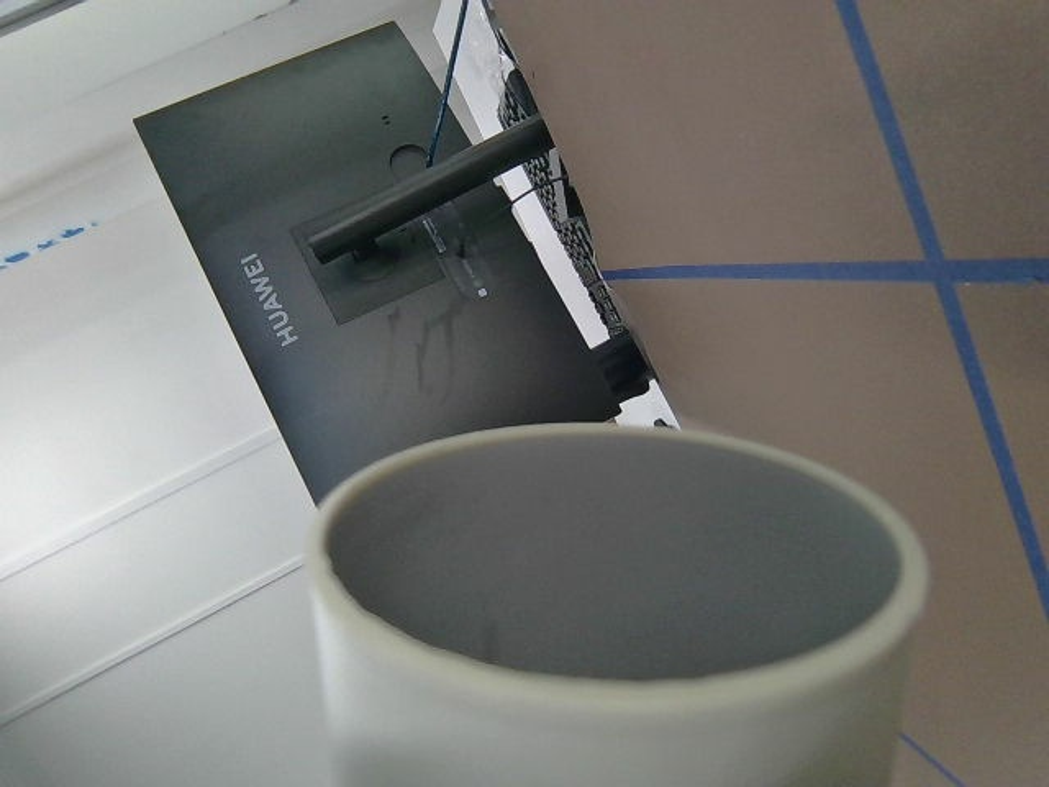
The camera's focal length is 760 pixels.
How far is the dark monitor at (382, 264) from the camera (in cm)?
79.3
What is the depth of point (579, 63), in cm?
53.3
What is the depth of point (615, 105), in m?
0.515
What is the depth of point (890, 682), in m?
0.095
